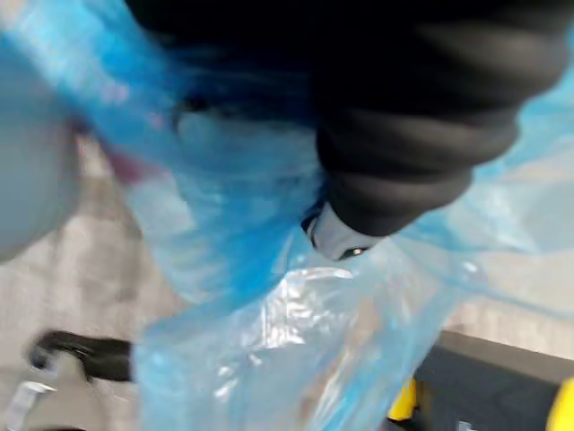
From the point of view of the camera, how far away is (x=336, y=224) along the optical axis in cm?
8.7

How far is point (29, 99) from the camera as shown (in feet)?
0.305

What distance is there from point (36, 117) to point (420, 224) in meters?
0.187

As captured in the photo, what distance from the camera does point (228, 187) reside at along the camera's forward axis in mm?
103

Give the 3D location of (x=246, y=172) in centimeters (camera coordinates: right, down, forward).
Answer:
(-1.8, -1.8, 9.8)

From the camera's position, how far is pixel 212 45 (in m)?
0.067

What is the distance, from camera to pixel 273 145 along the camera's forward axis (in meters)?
0.091

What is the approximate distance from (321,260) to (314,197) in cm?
5.0

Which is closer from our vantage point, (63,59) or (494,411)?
(63,59)

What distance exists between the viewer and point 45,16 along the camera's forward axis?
79mm

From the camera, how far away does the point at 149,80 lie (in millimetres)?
84

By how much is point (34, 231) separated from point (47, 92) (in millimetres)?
84

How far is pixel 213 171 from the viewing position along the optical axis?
0.100 meters

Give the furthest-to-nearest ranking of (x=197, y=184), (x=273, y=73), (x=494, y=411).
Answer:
(x=494, y=411) → (x=197, y=184) → (x=273, y=73)

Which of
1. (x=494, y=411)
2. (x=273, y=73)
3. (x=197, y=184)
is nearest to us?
(x=273, y=73)

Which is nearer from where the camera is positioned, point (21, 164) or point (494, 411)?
point (21, 164)

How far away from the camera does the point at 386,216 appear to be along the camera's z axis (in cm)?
7.1

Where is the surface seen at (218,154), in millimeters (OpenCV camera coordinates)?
(-27, -24, 96)

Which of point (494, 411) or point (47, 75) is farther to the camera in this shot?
point (494, 411)

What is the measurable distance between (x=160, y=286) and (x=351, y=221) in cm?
56.4

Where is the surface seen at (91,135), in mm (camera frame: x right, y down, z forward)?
(-76, -33, 102)

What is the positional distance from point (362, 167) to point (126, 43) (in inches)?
3.07
